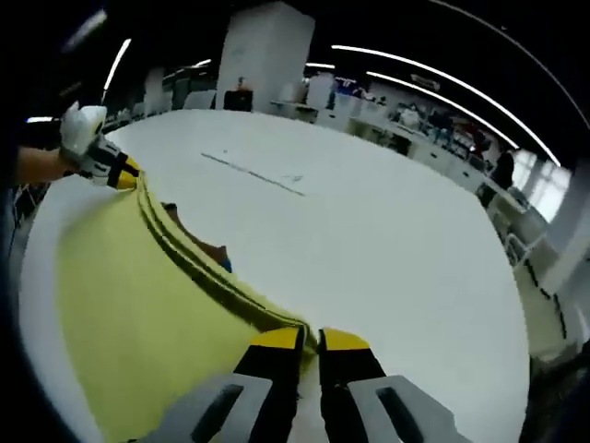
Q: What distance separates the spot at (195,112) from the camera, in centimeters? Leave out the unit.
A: 99.4
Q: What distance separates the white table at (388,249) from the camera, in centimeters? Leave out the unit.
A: 22.2
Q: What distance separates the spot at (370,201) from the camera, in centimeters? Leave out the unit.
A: 30.4
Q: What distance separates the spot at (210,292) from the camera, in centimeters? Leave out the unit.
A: 13.1
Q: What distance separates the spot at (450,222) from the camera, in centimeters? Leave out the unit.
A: 31.4
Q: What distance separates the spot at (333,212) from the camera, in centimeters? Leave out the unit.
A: 26.1
